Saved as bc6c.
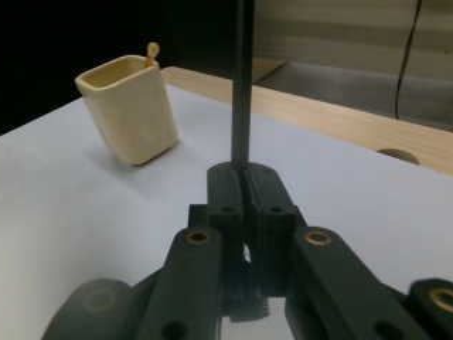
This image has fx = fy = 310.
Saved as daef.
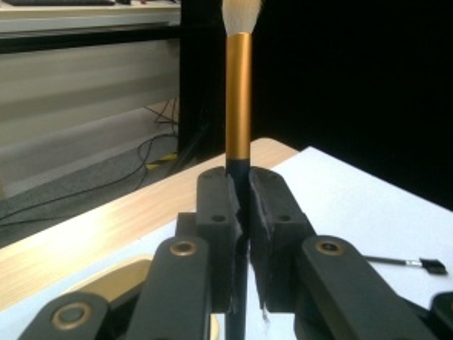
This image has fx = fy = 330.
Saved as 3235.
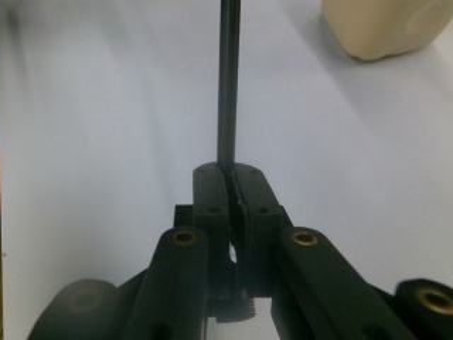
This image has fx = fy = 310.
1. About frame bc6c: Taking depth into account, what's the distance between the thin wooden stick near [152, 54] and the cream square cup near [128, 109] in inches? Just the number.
2.6
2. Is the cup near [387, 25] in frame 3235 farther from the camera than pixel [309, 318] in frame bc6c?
yes
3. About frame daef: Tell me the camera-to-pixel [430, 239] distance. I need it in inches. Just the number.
18.3
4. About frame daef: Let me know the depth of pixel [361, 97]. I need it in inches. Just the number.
40.6
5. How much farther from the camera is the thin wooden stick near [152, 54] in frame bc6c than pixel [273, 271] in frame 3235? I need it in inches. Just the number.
9.8
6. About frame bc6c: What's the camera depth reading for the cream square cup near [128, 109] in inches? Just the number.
13.2
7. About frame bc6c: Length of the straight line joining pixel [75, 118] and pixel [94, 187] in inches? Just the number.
9.0
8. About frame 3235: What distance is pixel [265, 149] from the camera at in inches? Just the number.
9.7
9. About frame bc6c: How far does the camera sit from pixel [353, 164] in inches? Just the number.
12.7
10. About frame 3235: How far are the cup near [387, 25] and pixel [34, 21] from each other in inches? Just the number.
13.3
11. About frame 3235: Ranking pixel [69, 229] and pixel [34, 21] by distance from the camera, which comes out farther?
pixel [34, 21]
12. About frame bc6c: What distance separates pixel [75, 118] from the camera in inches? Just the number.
20.9
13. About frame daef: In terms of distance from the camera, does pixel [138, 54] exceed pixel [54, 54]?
yes
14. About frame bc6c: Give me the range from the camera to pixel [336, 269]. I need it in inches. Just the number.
2.5
